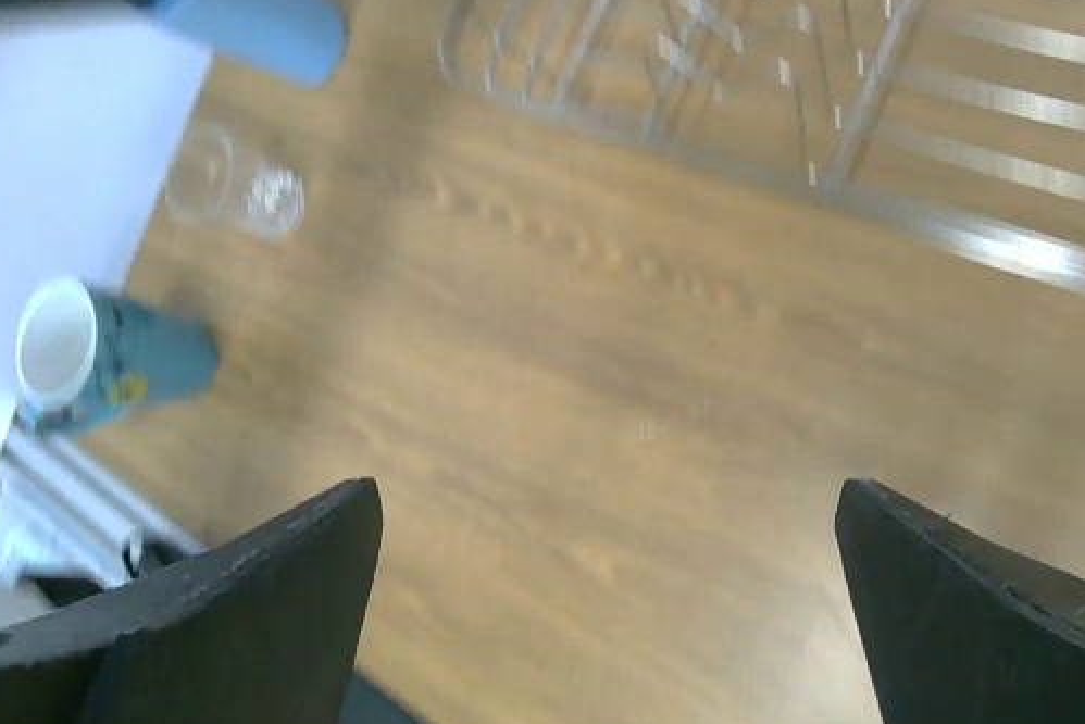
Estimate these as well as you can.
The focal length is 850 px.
estimated depth of the rack at (927, 88): 42.9 cm.
the teal white-lined mug at (101, 353) width: 8.5 cm.
distance the rack at (927, 88) to the teal white-lined mug at (101, 353): 50.7 cm.
